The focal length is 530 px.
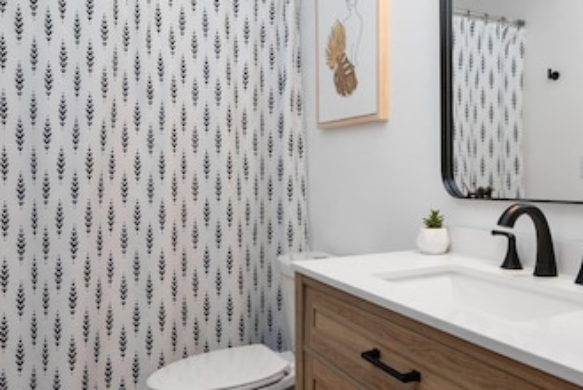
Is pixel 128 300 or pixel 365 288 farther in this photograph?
pixel 128 300

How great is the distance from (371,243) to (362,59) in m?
0.66

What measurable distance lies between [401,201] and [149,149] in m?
1.01

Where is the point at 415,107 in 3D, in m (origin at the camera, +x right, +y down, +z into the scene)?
(0.40, -0.28, 1.62)

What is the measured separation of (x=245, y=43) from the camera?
227cm

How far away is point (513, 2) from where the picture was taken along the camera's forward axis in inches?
49.8

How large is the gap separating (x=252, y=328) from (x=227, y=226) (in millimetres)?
466

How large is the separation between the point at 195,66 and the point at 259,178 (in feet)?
1.74

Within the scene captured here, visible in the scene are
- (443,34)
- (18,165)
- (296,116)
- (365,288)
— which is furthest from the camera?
(296,116)

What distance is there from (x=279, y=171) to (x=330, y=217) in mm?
342

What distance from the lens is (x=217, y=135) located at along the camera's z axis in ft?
7.30

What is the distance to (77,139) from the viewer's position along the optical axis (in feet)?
6.66

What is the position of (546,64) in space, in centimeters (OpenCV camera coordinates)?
(61, -31, 119)

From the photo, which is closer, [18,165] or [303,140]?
[18,165]

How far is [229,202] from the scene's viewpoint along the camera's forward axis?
226 centimetres

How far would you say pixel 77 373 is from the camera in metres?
2.07

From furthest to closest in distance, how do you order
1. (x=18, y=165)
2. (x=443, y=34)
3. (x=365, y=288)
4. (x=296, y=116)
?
(x=296, y=116) > (x=18, y=165) > (x=443, y=34) > (x=365, y=288)

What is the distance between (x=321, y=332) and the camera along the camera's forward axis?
128cm

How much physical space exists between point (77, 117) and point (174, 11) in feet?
1.84

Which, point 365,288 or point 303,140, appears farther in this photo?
point 303,140

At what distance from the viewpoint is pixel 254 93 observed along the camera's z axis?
2294 millimetres

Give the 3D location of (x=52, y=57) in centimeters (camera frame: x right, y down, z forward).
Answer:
(-85, -50, 200)

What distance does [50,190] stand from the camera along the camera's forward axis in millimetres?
2013
